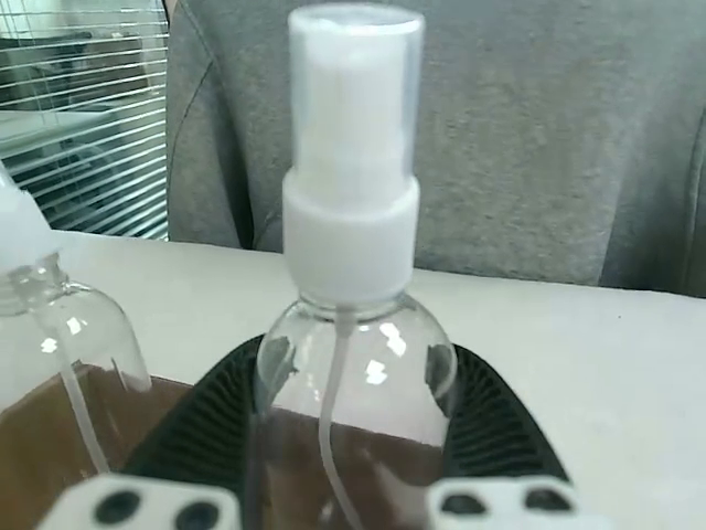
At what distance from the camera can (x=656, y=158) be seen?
0.985ft

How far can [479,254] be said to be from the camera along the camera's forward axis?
322 millimetres

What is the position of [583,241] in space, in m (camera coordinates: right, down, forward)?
(0.138, -0.015, 0.309)

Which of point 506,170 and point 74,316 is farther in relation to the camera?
point 506,170

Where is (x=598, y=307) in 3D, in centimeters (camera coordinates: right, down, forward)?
(13.1, 2.3, 27.5)

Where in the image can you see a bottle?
(353, 221)

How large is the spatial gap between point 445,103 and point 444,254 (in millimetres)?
95

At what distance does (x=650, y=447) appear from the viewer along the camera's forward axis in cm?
19.4

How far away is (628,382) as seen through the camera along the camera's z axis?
22.5cm

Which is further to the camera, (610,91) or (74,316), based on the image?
(610,91)

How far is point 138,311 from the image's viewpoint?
316 mm

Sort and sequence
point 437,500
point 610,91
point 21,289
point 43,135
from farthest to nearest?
point 43,135, point 610,91, point 21,289, point 437,500

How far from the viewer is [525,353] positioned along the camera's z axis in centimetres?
24.4

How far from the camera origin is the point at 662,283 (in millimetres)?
348

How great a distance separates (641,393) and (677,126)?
16.8 cm

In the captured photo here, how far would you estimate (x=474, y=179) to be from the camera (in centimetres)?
30.9

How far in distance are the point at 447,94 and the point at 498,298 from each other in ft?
0.408

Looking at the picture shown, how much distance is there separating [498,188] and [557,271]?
0.213 ft
